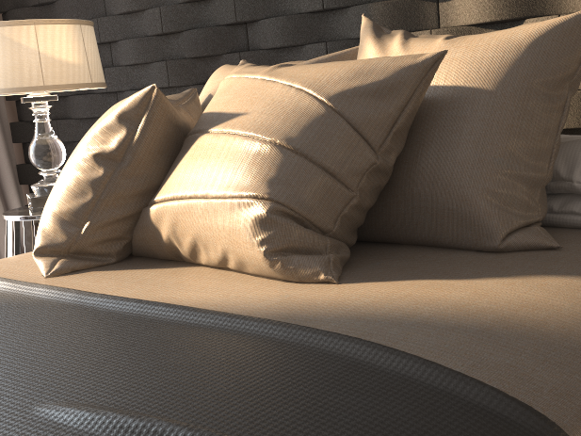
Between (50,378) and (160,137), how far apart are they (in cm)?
80

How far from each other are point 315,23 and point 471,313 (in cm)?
171

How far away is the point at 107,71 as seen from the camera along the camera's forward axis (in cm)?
348

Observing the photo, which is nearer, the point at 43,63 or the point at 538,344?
the point at 538,344

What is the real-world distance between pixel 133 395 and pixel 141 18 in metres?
2.59

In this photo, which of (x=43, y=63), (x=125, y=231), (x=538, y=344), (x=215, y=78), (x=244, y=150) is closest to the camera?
(x=538, y=344)

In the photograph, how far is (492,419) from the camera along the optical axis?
34.7 inches

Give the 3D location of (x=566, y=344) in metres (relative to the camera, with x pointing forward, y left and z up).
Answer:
(1.12, -0.38, -0.17)

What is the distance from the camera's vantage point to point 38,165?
298 centimetres

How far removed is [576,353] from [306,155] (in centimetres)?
65

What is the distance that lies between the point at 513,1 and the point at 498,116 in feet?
2.47

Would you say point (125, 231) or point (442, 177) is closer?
point (442, 177)

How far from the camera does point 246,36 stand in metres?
2.98

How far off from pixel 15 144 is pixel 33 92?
135 cm

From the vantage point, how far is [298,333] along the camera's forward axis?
1.09 meters

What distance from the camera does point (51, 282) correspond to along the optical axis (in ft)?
5.61

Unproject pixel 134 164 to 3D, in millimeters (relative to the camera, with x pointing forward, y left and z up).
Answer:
(1769, 324, 111)

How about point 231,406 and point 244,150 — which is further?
point 244,150

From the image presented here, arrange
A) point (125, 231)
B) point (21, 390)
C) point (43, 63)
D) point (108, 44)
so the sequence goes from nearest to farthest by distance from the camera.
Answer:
point (21, 390) → point (125, 231) → point (43, 63) → point (108, 44)

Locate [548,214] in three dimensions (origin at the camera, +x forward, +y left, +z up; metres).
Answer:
(1.77, -0.56, 0.01)

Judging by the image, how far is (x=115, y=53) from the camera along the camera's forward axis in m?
3.49

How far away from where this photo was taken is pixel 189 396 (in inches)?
37.0

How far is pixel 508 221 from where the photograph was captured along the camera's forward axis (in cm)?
156
